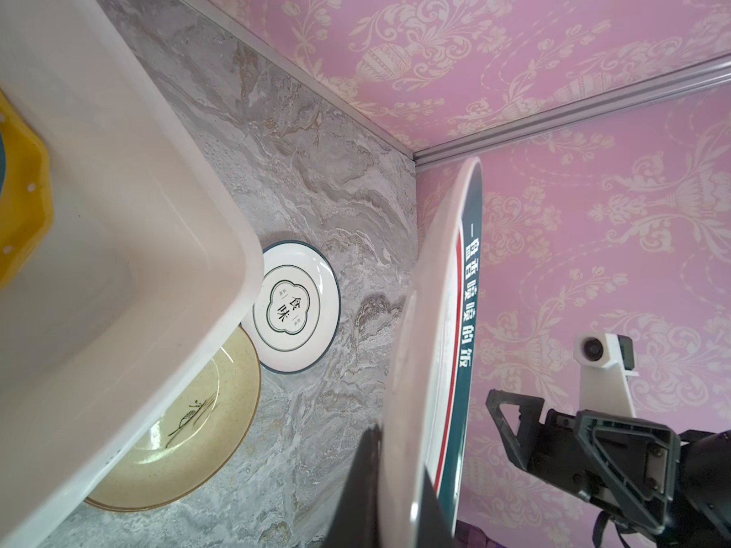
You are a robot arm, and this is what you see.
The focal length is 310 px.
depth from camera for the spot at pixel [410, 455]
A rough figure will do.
3 inches
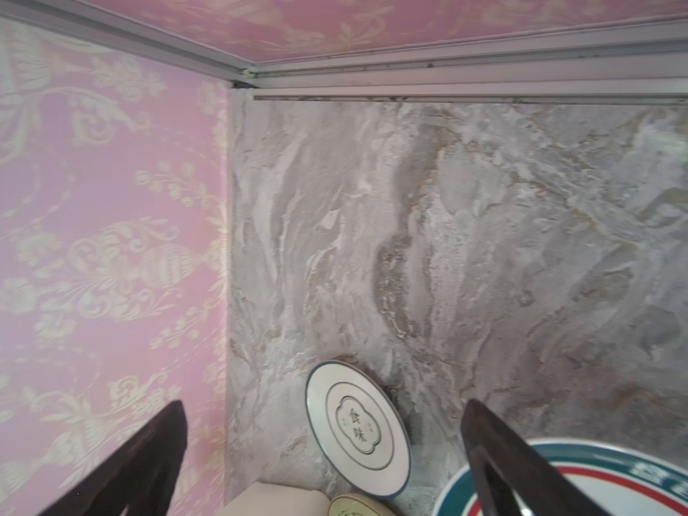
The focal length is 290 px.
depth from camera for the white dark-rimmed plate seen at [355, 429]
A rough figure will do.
17 inches
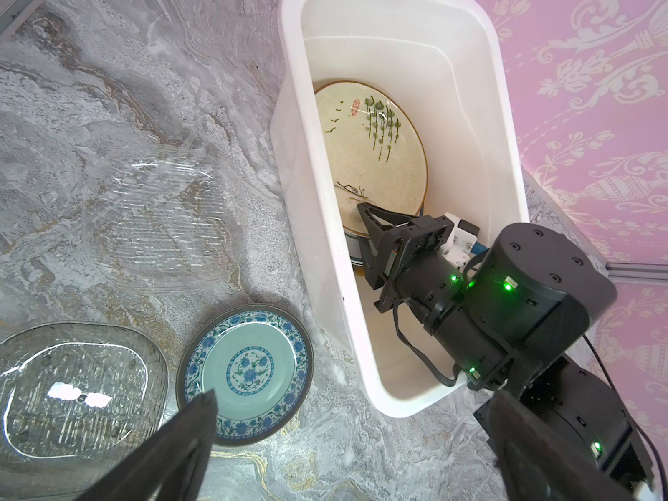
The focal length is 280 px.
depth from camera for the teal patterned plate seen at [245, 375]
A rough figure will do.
14 inches
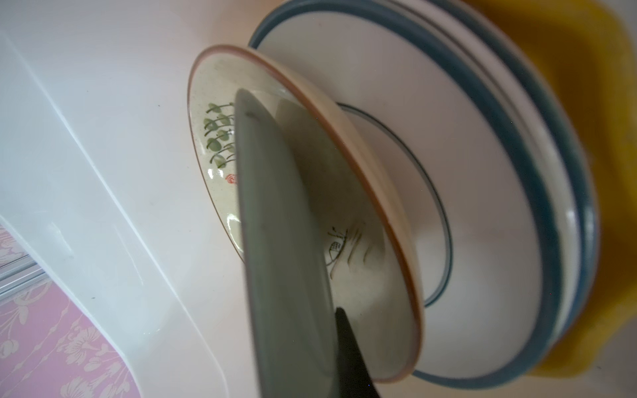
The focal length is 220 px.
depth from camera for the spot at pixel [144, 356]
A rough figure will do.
7 inches
